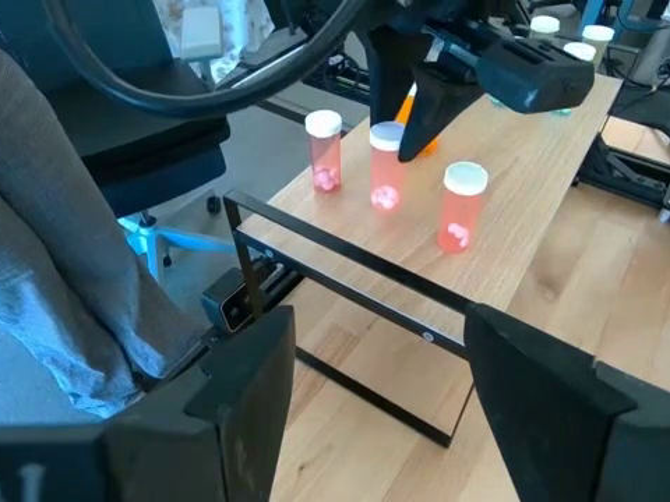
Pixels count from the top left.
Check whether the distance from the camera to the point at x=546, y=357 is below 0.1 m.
Yes.
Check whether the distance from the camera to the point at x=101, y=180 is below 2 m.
Yes.
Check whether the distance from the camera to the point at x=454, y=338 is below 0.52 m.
Yes.
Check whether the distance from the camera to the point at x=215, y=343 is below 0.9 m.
Yes.
